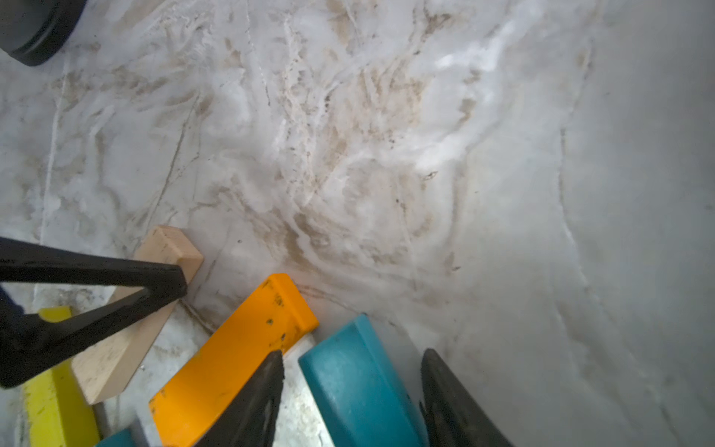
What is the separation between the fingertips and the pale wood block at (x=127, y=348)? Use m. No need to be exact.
0.12 meters.
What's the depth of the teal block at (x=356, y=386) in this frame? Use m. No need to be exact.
0.09 meters.
